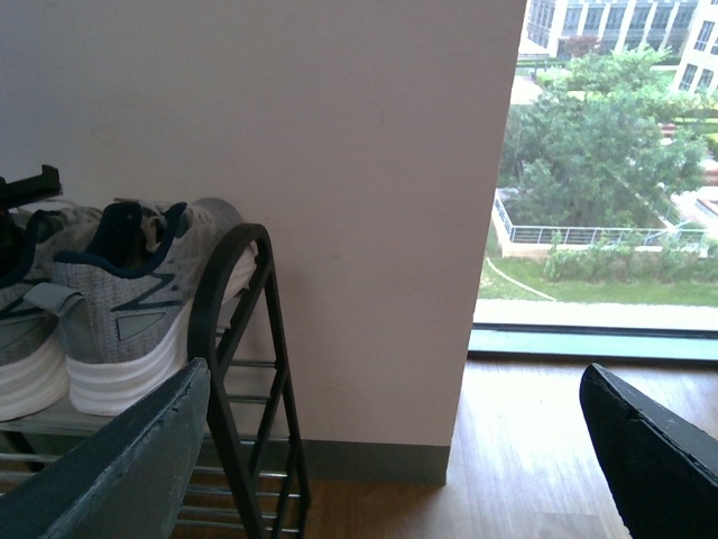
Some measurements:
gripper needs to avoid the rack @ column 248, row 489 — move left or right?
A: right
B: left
A: right
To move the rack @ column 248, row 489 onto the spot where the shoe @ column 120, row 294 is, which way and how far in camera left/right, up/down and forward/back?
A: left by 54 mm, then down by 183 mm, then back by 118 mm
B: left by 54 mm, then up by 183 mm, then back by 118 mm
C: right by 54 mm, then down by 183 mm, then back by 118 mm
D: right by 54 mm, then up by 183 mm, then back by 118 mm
B: left by 54 mm, then up by 183 mm, then back by 118 mm
